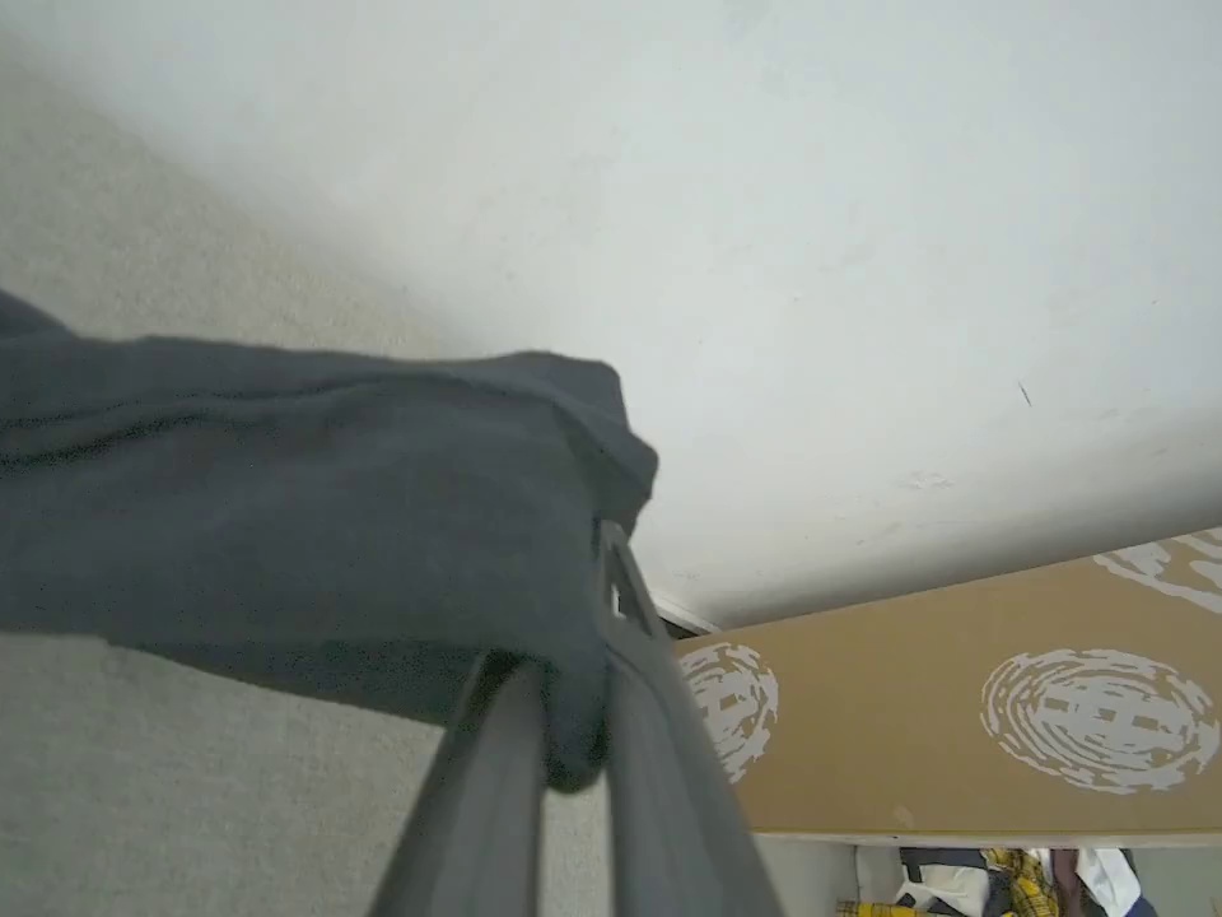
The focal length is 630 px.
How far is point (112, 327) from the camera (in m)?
0.24
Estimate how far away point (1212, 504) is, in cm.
58.8
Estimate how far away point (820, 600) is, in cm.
84.1
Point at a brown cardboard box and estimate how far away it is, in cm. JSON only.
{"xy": [1132, 696], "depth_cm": 52.9}
